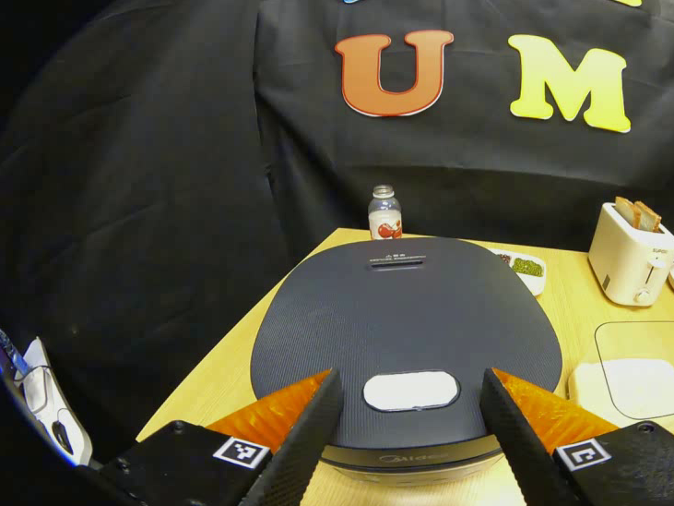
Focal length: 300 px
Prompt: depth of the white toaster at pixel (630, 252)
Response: 307 mm

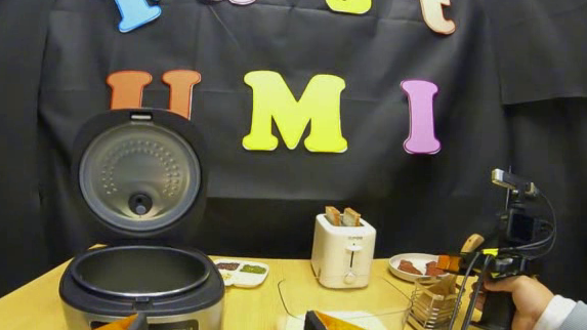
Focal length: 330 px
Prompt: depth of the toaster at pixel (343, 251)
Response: 704 mm

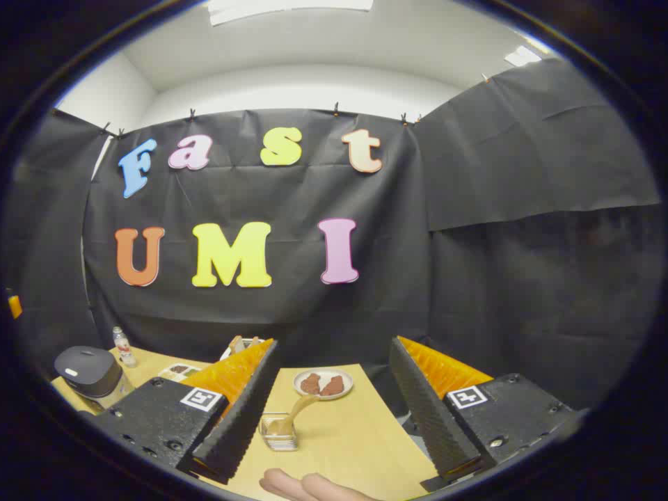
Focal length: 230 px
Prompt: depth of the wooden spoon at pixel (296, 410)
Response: 343 mm

